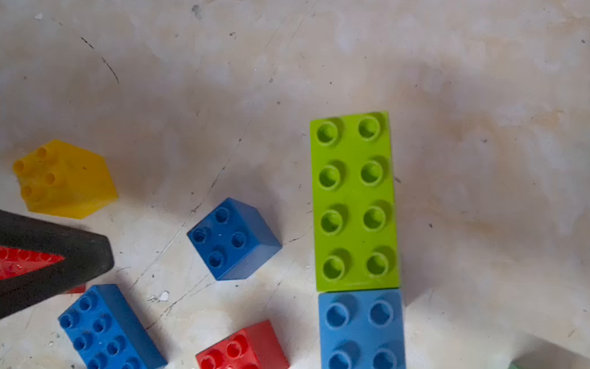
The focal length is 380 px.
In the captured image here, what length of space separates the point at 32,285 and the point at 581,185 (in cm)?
27.7

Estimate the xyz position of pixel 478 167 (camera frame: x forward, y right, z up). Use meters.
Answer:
(0.223, 0.113, 0.010)

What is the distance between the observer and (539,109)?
220 millimetres

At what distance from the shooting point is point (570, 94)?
0.217 m

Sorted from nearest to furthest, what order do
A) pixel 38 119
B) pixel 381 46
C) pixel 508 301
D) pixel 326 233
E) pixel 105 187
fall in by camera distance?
1. pixel 326 233
2. pixel 508 301
3. pixel 381 46
4. pixel 105 187
5. pixel 38 119

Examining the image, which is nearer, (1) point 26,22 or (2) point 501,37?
(2) point 501,37

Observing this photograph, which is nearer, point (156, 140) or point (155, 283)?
point (155, 283)

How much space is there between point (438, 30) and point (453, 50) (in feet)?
0.054

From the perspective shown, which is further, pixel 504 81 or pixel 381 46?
pixel 381 46

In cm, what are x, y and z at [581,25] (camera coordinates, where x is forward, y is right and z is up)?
(22.3, 17.7, 9.1)

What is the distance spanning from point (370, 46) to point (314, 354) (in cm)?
18.9

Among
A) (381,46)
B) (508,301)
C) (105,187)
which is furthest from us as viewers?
(105,187)

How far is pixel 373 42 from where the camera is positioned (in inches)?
10.20

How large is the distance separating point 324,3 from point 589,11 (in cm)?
16.8

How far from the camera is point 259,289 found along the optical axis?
248 millimetres

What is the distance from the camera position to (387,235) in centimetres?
13.7

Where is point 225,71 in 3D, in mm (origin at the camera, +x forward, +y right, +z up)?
(285, -45, 70)

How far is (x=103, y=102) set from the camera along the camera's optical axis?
1.009 ft

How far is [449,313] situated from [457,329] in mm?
10

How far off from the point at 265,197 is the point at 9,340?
206 millimetres

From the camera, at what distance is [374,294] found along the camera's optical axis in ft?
0.440

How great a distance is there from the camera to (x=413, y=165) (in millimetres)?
235

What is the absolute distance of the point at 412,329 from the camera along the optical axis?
0.215 meters
